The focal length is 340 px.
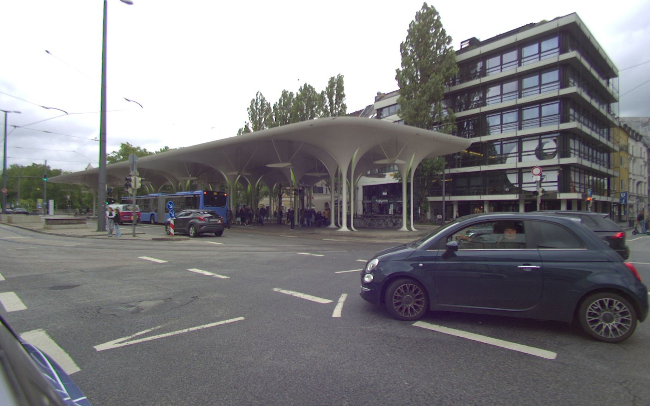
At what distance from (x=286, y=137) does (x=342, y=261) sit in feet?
41.2

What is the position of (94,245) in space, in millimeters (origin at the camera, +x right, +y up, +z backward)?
(-10367, -1938, -15556)

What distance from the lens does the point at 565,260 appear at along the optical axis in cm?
397

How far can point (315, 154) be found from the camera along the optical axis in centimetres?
2839

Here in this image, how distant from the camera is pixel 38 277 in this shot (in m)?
7.88

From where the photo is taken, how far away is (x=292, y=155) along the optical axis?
104ft

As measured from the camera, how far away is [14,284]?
7128 mm

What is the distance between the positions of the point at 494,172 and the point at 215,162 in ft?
105

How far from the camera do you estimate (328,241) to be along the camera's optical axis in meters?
19.4

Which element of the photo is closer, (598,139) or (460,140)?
(460,140)

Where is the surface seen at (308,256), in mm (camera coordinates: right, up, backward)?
(-393, -1918, -12085)

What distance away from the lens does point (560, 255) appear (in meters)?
4.07

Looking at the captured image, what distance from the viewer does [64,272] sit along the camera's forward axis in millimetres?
8323

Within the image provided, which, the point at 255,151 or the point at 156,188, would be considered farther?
the point at 156,188

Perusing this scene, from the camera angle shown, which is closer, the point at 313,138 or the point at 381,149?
the point at 313,138

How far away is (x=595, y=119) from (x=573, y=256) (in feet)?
172

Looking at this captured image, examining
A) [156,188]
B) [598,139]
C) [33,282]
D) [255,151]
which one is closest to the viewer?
[33,282]

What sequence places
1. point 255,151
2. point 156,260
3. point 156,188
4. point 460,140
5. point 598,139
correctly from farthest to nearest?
point 156,188
point 598,139
point 255,151
point 460,140
point 156,260

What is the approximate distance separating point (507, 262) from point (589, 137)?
4458 centimetres

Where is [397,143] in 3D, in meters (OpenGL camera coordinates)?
(5.37, 3.91, -23.43)

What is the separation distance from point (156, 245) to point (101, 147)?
928 cm

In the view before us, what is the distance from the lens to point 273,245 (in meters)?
16.2

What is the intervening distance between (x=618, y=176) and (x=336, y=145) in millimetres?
48259
